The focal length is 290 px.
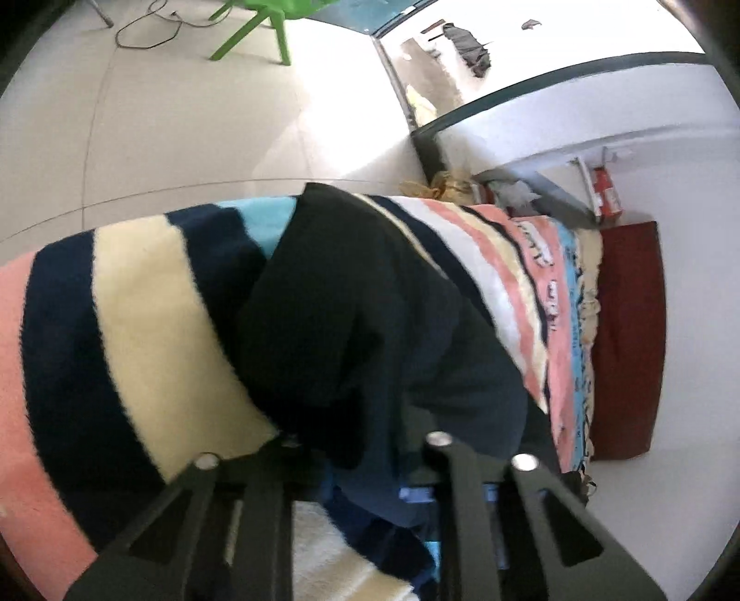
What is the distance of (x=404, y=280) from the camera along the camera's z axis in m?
0.114

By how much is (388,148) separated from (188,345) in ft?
3.567

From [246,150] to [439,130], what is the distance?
794 millimetres

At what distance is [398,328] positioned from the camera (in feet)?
0.332

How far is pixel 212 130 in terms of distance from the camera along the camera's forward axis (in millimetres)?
516

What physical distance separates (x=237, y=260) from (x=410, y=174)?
3.528 feet

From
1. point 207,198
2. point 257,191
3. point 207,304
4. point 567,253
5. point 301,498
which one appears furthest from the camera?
point 567,253

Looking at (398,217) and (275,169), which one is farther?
(275,169)

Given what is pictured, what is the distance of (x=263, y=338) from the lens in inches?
3.69

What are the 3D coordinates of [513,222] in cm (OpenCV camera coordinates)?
(24.3, -14.6, 40.7)

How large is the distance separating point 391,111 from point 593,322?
1.367 meters

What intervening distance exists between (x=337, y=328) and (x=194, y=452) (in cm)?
6.6

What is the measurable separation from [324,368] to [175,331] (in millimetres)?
55

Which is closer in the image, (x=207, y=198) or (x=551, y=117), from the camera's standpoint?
(x=207, y=198)

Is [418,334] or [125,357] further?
[418,334]

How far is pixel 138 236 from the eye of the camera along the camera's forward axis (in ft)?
0.300

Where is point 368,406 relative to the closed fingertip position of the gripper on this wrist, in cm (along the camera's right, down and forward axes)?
(0.1, -0.4, -4.2)

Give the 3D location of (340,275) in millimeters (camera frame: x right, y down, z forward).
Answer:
(-9, -12, 95)

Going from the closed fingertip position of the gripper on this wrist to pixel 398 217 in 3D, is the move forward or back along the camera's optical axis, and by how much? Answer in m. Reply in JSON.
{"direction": "forward", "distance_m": 0.097}

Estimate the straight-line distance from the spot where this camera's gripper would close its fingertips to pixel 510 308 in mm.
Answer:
206

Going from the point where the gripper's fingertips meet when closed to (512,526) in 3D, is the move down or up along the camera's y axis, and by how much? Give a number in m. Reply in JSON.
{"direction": "down", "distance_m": 0.020}

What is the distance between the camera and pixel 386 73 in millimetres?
1032

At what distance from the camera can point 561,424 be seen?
1.935 ft

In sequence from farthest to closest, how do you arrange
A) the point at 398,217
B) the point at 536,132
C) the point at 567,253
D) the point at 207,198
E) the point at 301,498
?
the point at 567,253
the point at 536,132
the point at 207,198
the point at 398,217
the point at 301,498

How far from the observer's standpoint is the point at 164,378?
0.244 ft

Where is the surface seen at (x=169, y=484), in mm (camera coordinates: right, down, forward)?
(-52, 46, 51)

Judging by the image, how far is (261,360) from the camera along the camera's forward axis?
0.093 meters
